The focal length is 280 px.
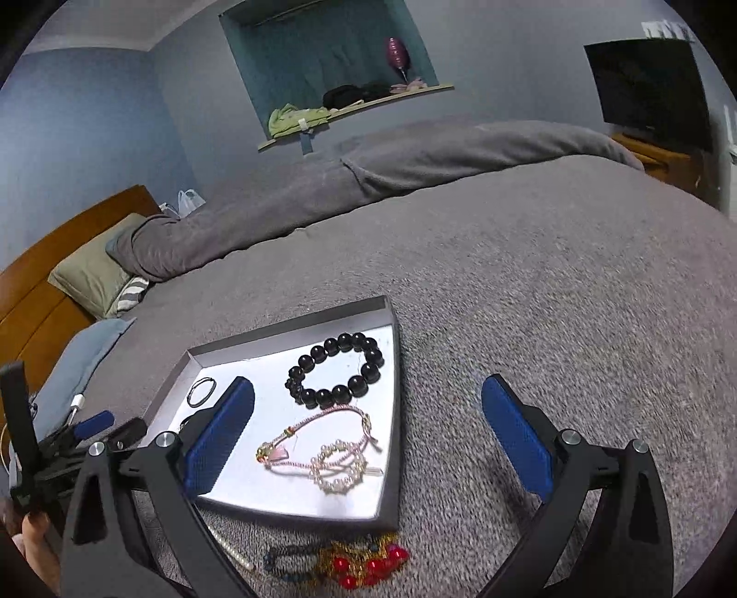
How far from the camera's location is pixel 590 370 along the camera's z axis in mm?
146

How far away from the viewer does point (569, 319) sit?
0.619 feet

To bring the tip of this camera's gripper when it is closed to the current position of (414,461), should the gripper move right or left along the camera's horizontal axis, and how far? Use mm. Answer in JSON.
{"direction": "right", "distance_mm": 30}

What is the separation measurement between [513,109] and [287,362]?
98.61 inches

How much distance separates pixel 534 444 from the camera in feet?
0.212

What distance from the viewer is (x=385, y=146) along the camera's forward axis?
0.677 meters

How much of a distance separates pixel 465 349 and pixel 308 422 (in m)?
0.138

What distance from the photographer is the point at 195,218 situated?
1070 millimetres

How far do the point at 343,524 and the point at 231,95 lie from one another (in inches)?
102.69

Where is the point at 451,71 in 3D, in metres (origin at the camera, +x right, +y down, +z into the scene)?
(0.666, -1.779, 1.580)

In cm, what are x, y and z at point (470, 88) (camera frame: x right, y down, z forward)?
(83.0, -167.2, 164.1)

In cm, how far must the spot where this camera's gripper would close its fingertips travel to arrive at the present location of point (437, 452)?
7.6

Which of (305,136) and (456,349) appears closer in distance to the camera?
(456,349)

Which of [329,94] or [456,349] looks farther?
[329,94]

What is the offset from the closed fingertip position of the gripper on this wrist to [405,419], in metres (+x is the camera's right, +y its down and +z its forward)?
(0.027, 0.046, 0.054)

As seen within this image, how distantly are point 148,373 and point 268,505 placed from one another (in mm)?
399

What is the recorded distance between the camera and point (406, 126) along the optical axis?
3.522 ft

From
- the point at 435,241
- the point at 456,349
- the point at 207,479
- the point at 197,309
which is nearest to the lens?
the point at 207,479

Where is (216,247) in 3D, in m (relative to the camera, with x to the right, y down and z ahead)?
(-0.465, -0.168, 0.789)

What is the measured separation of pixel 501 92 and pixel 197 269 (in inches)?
95.11

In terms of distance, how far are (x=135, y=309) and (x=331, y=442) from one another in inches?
40.73

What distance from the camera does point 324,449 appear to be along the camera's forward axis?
0.184m

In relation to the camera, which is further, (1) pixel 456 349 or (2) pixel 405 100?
(2) pixel 405 100

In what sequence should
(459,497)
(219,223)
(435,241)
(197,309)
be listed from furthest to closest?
(219,223) > (197,309) > (435,241) > (459,497)

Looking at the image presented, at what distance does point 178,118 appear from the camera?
1.708m

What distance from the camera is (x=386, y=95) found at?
1.922 metres

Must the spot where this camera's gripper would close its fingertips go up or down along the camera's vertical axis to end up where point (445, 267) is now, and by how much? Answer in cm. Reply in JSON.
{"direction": "up", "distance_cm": 7.7}
